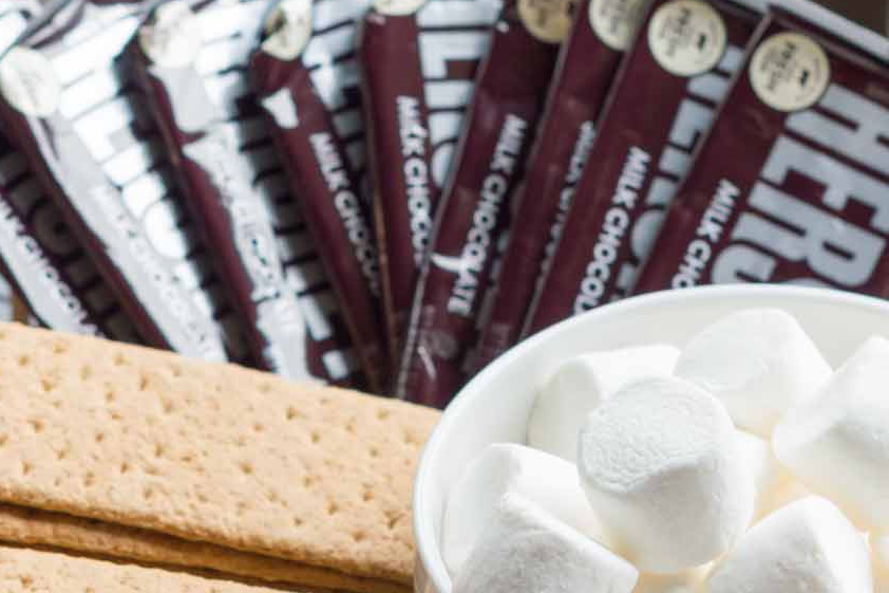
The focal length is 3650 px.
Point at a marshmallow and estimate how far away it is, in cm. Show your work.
Location: (665, 474)
Edge pixels: (629, 383), (699, 562)
Size in pixels = sqrt((699 - 629)**2 + (562 - 383)**2) = 192 px
Actual size ~ 3.5 cm
Depth = focal length * actual size / size in pixels = 3650 * 3.5 / 192 = 66.5 cm
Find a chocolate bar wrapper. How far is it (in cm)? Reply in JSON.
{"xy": [492, 160], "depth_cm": 82.8}
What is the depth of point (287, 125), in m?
0.821
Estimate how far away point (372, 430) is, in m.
0.760
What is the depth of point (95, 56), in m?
0.813
